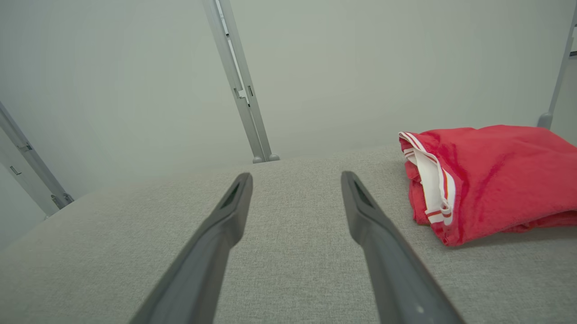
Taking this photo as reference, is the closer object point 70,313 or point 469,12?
point 70,313

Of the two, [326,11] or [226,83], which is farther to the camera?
[226,83]

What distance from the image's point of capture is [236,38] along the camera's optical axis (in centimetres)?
69.6

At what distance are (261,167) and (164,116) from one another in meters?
0.58

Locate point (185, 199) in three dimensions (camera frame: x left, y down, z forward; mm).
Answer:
(195, 72, 427)

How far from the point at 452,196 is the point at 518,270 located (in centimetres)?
8.2

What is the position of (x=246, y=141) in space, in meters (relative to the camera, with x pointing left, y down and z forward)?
(0.157, -0.078, 0.864)

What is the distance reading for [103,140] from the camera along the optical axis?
3.036 ft

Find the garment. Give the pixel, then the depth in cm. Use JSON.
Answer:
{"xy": [495, 175], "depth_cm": 23.0}

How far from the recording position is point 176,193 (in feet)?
1.52

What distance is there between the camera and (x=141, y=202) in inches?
18.09

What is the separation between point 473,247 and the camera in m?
0.22

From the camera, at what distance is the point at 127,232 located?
0.37 m

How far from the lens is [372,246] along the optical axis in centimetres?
7.6

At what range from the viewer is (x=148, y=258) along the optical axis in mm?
305

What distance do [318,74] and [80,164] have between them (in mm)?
1130

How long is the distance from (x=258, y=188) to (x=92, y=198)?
48.8cm

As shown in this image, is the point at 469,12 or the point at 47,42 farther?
the point at 47,42
